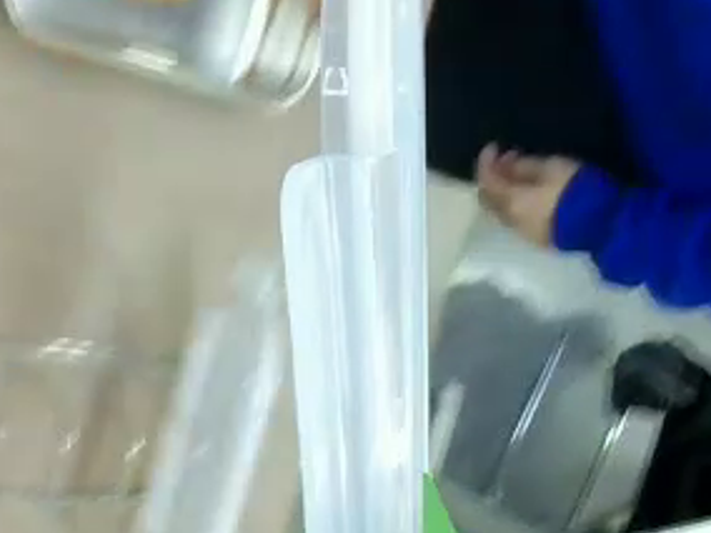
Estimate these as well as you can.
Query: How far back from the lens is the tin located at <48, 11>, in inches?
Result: 17.3in
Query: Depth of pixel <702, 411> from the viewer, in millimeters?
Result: 1975mm
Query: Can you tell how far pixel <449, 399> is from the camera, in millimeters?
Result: 2081mm
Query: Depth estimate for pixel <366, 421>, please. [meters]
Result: 0.109m
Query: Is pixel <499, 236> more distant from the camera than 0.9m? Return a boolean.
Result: True
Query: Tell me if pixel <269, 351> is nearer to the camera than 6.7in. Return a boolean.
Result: False
